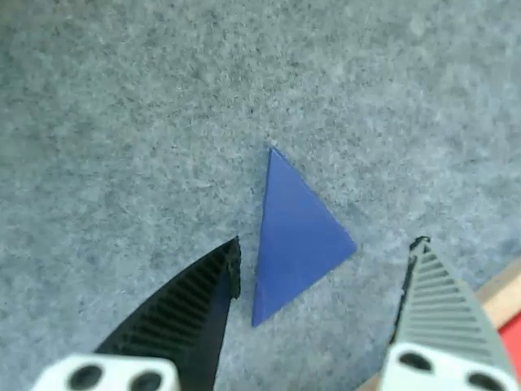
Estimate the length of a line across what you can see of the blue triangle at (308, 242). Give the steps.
True size ~ 3.5 cm
Endpoints: (260, 237), (355, 247)
Apparent size = sqrt((355 - 260)**2 + (247 - 237)**2) = 96 px
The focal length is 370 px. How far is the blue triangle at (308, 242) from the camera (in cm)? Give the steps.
Distance = focal length * true size / apparent size = 370 * 3.5 / 96 = 13.5 cm
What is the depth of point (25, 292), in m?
0.151
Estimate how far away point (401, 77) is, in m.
0.131
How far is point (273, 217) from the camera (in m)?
0.137
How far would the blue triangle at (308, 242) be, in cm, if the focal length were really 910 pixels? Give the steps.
Distance = focal length * true size / apparent size = 910 * 3.5 / 96 = 33.2 cm
